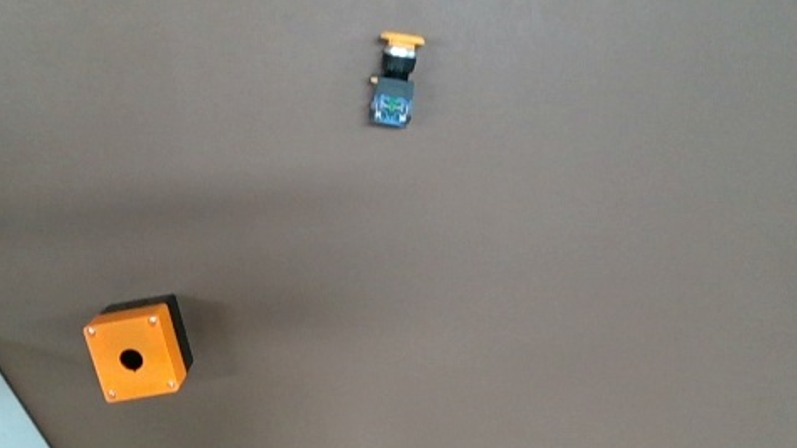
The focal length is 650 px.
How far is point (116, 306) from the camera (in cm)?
64.7
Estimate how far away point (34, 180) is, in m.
0.614
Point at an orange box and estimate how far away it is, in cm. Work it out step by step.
Location: (136, 341)
Endpoints: (127, 303), (150, 395)
Apparent size = √((150 - 127)² + (395 - 303)²) = 95 px
Actual size ≈ 9.2 cm
Distance = focal length × actual size / apparent size = 650 × 9.2 / 95 = 62.9 cm
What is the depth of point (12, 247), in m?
0.633
